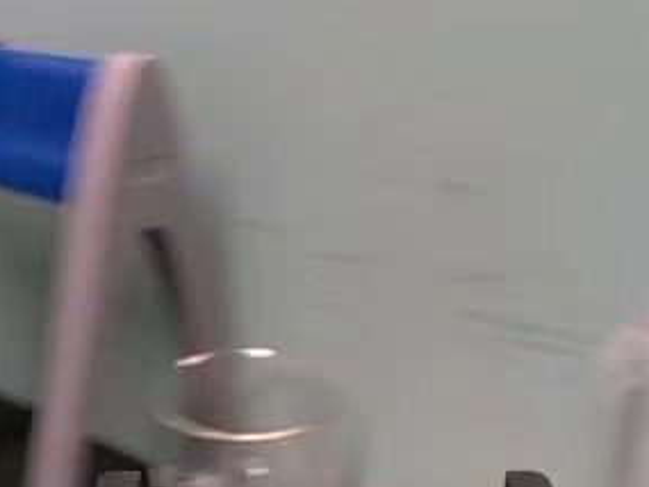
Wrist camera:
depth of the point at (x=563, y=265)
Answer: approx. 0.402 meters
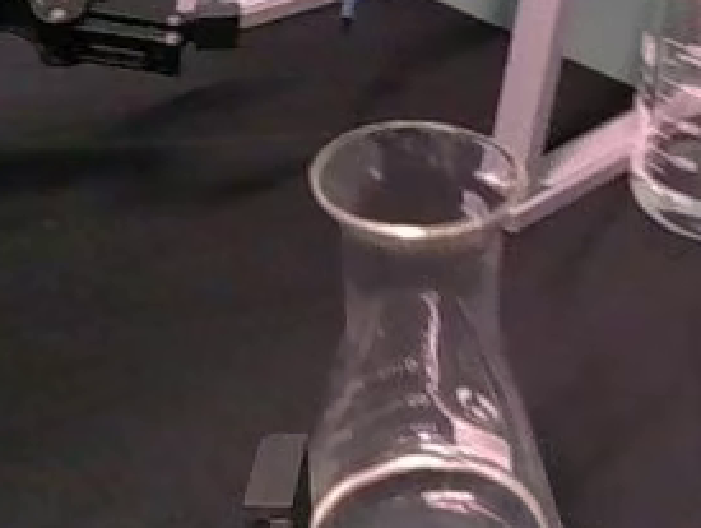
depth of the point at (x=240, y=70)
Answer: approx. 0.595 meters
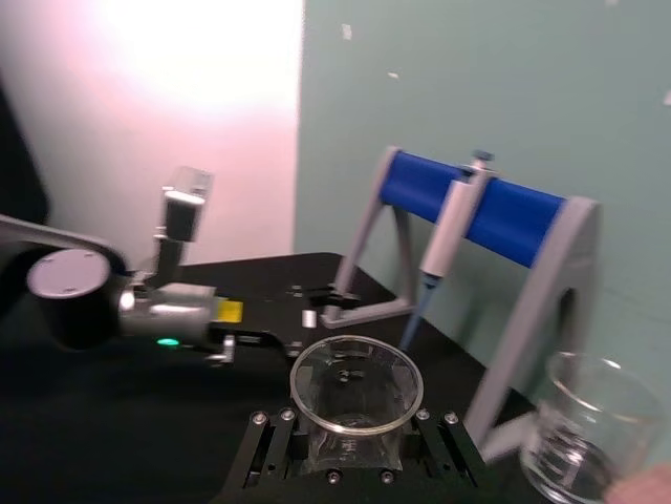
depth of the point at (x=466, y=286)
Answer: approx. 0.602 meters
